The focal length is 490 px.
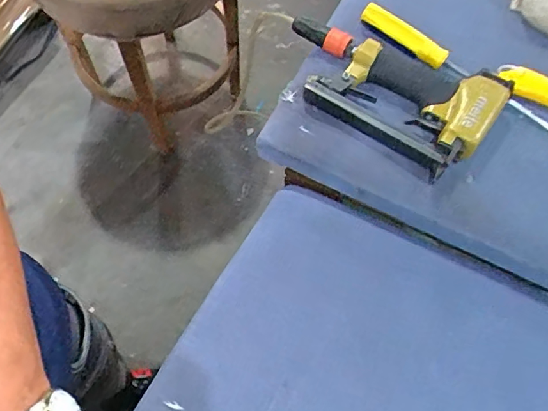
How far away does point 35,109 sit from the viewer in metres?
1.431

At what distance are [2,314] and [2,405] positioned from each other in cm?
5.0

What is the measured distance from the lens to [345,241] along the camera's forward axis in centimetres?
54.7

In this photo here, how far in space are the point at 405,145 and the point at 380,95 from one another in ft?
0.267

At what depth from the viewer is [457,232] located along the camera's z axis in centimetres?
51.3

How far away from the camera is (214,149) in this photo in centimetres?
146.2

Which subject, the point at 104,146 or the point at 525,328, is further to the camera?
the point at 104,146

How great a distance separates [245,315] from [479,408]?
25.3 cm

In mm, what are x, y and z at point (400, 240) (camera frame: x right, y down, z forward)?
(139, 38, 537)

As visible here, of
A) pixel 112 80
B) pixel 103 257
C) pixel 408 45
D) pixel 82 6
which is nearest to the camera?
pixel 408 45

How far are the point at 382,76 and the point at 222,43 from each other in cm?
95.4

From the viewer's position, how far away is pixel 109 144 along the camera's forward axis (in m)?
1.385

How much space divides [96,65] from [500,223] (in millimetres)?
1375

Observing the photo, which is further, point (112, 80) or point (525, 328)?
point (112, 80)

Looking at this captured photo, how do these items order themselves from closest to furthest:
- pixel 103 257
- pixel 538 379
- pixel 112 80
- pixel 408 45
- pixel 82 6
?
1. pixel 538 379
2. pixel 408 45
3. pixel 82 6
4. pixel 103 257
5. pixel 112 80

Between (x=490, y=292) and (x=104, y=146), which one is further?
(x=104, y=146)

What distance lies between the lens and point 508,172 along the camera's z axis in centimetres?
52.3

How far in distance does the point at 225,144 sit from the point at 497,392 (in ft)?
3.584

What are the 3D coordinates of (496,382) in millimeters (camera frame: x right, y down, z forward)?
(225, 179, 495)

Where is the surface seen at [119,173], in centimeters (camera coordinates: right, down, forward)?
(-43.6, -9.0, 137.7)

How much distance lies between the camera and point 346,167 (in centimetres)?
53.9

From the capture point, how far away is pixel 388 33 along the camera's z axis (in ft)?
1.915

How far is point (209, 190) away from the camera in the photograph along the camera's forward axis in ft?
4.585
